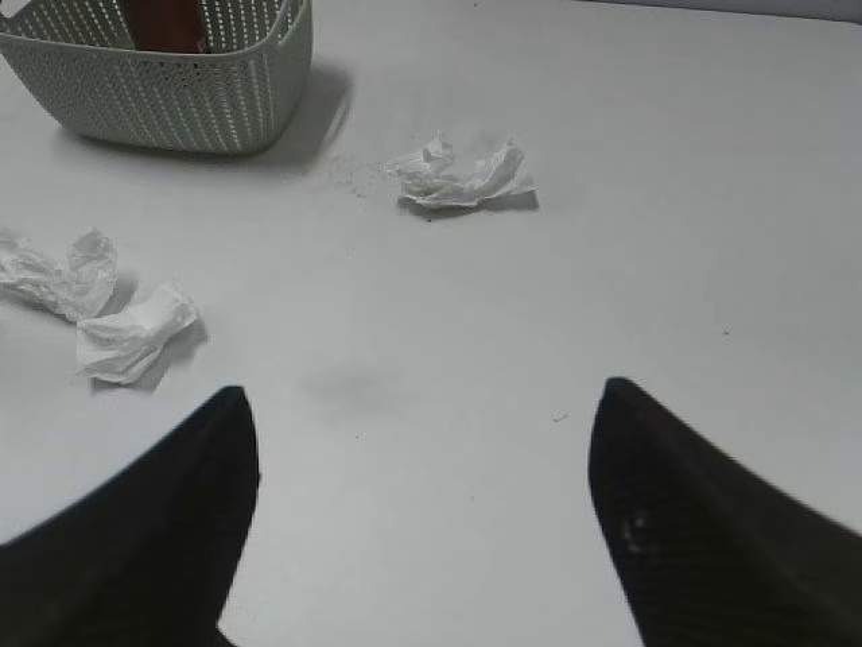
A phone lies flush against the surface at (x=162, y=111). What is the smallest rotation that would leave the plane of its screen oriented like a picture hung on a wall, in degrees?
11 degrees
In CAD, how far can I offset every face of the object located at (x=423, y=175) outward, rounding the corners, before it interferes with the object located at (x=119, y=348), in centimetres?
15 cm
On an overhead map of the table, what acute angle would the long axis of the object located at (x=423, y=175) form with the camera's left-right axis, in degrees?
9 degrees
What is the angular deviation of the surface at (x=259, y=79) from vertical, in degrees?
17 degrees
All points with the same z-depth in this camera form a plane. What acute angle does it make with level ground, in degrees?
36 degrees
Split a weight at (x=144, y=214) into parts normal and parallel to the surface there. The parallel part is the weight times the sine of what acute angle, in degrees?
0 degrees
